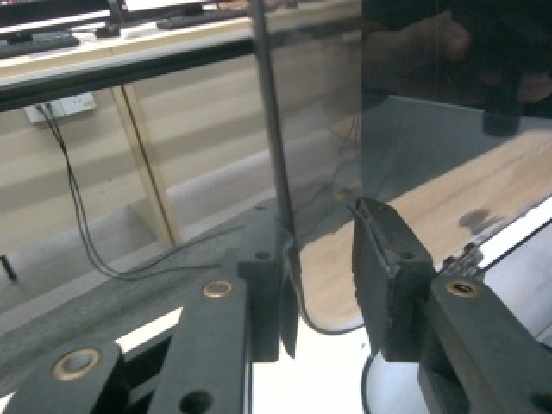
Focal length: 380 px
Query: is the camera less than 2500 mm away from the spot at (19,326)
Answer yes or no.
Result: yes
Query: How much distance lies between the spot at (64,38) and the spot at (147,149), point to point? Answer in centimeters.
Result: Roughly 43.1 cm.
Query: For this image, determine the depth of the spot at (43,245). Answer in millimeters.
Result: It's 1542 mm away.
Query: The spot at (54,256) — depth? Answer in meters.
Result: 1.484 m.
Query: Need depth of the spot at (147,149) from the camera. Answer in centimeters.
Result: Somewhere near 125.2 cm.
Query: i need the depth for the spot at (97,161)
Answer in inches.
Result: Roughly 45.5 in from the viewpoint.
